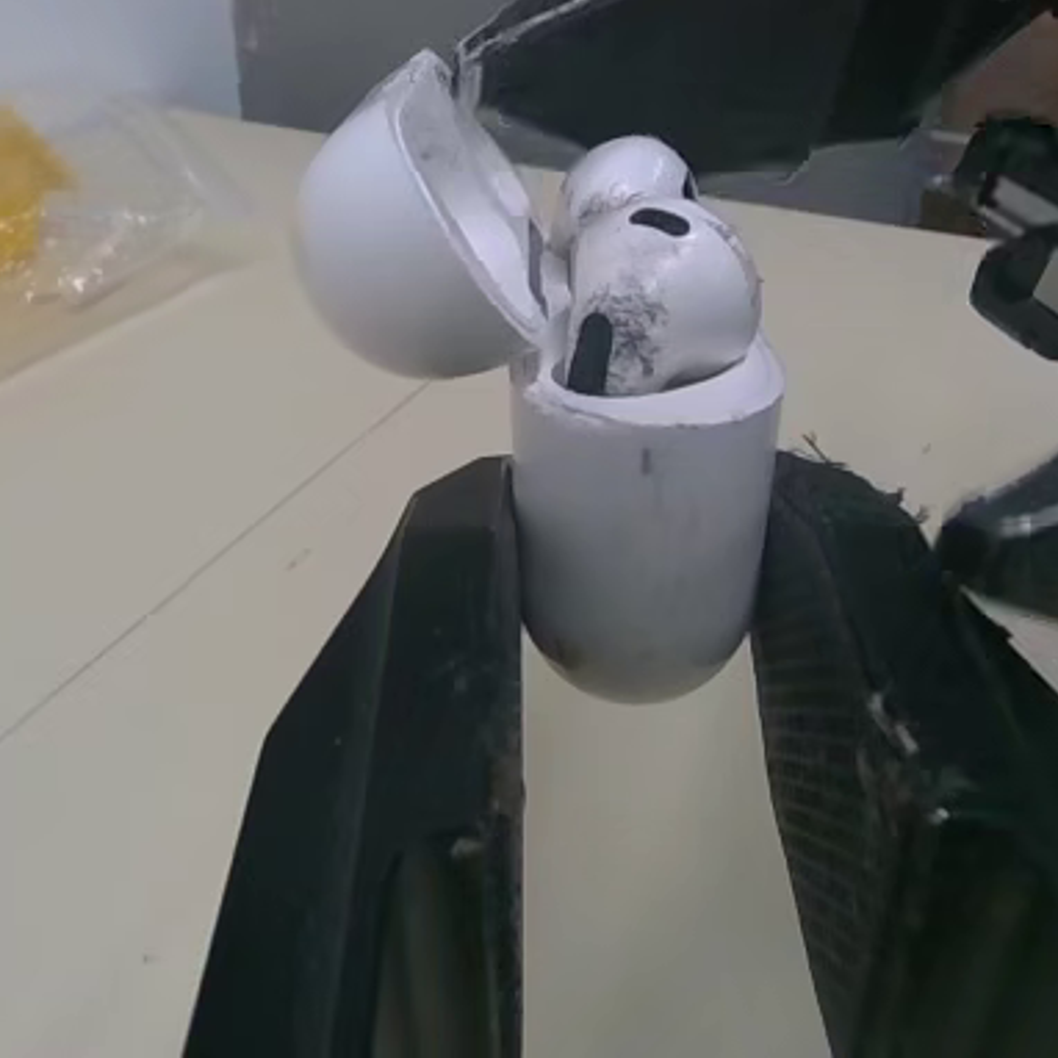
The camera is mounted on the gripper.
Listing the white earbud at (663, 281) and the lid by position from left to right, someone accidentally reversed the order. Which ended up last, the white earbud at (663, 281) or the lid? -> the lid
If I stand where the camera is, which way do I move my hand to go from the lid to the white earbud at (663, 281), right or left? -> right
